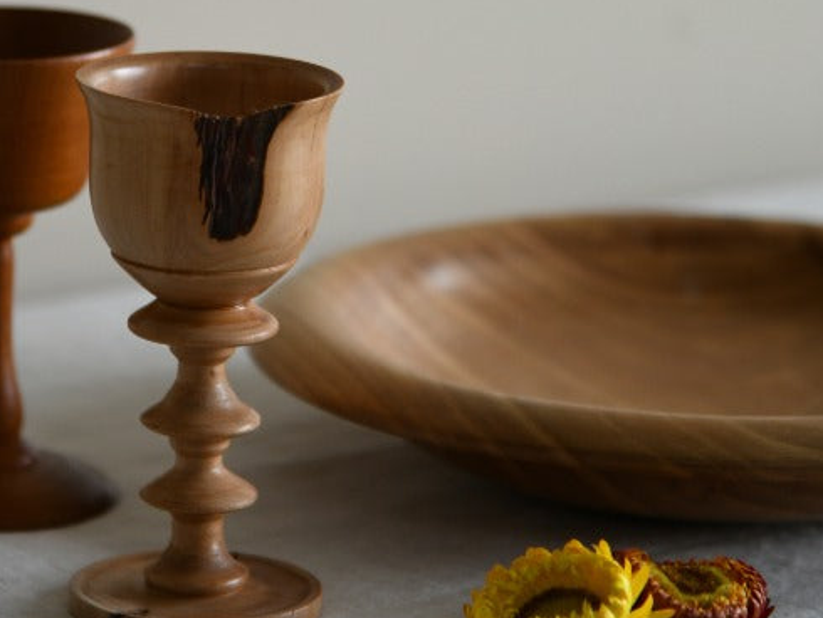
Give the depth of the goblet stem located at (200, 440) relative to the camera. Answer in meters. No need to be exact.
Its depth is about 0.66m.
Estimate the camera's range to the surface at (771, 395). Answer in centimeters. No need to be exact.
It's about 78cm away.
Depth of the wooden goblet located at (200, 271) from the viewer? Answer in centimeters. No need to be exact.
Somewhere near 64cm.
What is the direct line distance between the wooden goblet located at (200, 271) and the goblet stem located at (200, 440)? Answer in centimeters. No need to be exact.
4cm
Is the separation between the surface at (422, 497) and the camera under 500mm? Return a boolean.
false
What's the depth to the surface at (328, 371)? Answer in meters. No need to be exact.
Close to 0.71m.
